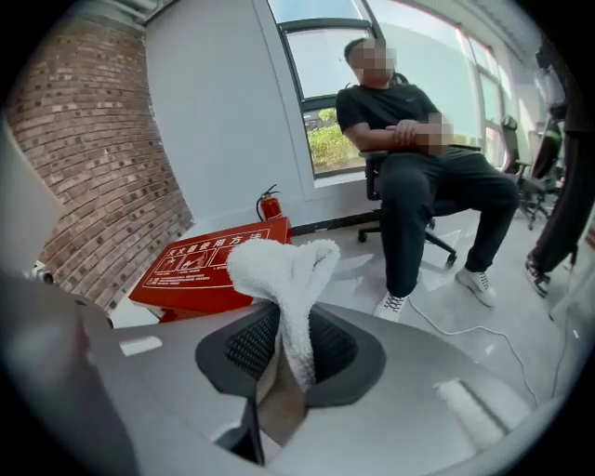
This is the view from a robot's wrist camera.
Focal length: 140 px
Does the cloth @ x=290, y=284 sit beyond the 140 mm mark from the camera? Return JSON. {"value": false}
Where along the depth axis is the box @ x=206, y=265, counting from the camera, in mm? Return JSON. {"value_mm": 215}
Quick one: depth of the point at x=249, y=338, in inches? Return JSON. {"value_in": 2.6}
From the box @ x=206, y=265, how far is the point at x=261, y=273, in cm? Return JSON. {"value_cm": 17.8}
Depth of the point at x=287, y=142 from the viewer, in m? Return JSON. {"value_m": 0.874}
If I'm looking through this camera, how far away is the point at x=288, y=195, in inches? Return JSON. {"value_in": 42.3}
